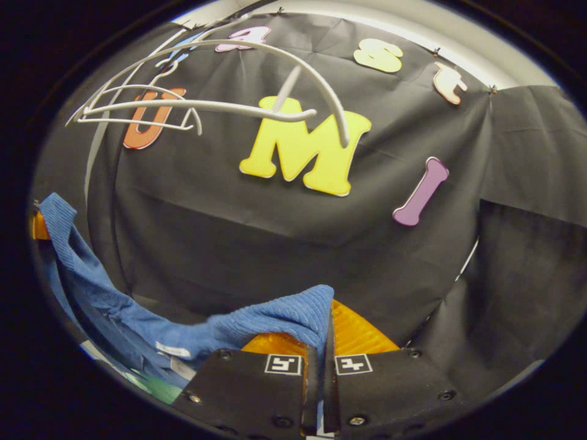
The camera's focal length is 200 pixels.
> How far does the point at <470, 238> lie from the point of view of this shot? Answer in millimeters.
569 mm
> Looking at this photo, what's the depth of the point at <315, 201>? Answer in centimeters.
58.9 cm
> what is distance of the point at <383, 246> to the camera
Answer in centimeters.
61.8 cm
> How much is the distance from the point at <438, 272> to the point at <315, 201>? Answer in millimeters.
614 mm
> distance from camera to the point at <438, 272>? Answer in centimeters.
62.5 cm
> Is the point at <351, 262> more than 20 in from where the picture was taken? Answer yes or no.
yes
